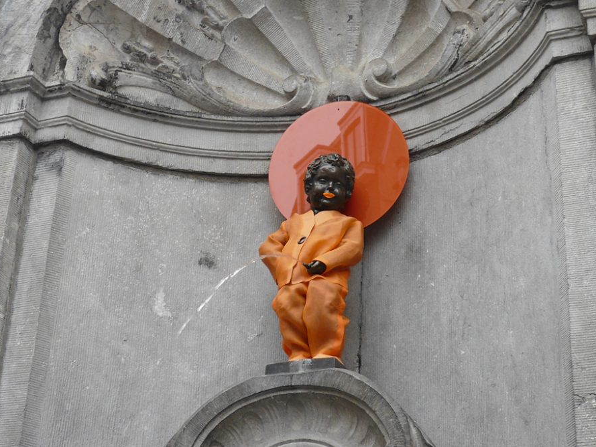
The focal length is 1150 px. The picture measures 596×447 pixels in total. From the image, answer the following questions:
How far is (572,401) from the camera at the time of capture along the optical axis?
456 cm

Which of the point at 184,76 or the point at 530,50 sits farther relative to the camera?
the point at 184,76

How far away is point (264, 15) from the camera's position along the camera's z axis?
656cm

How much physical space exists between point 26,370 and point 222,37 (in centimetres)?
224

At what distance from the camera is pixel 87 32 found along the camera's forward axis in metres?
6.43

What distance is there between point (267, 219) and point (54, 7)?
5.44 ft

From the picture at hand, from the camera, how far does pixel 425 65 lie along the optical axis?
20.8ft

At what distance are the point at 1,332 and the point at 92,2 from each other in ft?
6.60

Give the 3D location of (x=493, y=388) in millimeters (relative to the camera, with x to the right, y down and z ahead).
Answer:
(876, 738, 5143)

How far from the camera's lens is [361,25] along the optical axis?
6.57 meters

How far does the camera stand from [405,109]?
20.3 feet

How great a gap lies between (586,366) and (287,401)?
4.24 ft

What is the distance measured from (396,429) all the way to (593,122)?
1.60m

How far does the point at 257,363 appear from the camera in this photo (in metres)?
5.70

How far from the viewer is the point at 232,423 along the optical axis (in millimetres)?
5027

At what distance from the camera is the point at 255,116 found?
6429 mm

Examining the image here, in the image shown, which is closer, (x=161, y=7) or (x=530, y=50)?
(x=530, y=50)

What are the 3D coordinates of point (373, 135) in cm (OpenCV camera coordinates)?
(40, -46, 602)

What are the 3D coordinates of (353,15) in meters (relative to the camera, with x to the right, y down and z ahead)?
(0.32, -1.19, 6.58)

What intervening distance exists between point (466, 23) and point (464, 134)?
2.14 feet
